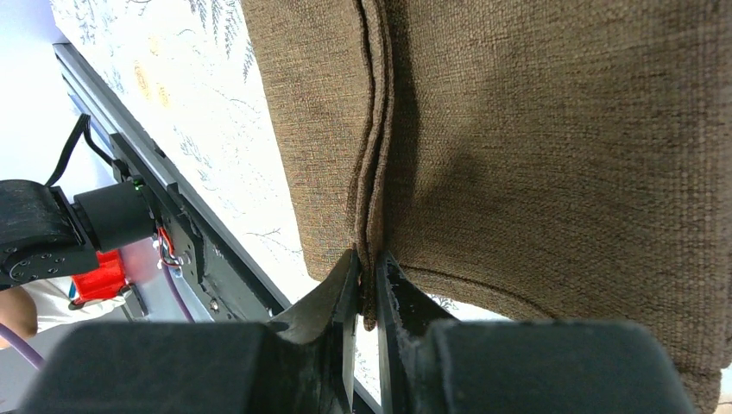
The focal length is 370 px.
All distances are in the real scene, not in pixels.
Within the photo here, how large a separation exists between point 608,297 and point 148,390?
104 mm

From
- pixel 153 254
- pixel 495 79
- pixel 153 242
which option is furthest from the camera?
pixel 153 254

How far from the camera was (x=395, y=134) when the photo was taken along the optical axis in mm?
126

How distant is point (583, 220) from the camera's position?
9.4 cm

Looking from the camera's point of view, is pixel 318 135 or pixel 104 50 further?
pixel 104 50

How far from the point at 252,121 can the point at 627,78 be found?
18.2 cm

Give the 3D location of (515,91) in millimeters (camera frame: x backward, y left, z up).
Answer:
(-95, -37, 31)

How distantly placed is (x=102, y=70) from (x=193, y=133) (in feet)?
0.674

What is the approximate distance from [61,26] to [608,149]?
582 millimetres

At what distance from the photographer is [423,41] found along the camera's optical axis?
10.8cm

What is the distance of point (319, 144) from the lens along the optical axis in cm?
14.5

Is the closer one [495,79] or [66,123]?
[495,79]

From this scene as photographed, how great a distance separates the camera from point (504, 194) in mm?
109

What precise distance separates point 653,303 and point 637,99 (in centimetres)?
4.8

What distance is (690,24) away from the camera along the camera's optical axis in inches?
2.65

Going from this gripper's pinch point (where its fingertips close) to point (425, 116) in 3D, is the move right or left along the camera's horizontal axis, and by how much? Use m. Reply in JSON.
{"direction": "right", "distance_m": 0.018}

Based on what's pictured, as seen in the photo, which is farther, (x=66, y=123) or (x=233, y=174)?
(x=66, y=123)

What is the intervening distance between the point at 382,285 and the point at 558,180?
0.178 ft

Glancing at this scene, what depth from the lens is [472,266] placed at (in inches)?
5.01

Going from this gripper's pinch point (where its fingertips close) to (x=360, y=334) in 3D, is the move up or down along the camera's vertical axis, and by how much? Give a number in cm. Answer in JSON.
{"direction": "down", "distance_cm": 5.1}

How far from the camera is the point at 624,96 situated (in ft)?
0.252

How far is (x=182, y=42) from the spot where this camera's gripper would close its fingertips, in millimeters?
195

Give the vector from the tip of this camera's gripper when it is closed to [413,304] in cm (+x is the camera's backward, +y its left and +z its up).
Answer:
(6.0, -1.1, -0.4)

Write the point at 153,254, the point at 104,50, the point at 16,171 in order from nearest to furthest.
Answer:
the point at 104,50 < the point at 153,254 < the point at 16,171

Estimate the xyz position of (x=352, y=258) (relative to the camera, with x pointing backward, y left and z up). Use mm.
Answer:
(-130, 6, -16)

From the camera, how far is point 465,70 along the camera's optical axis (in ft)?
0.337

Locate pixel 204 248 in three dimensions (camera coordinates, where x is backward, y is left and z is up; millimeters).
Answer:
(-348, 155, -35)
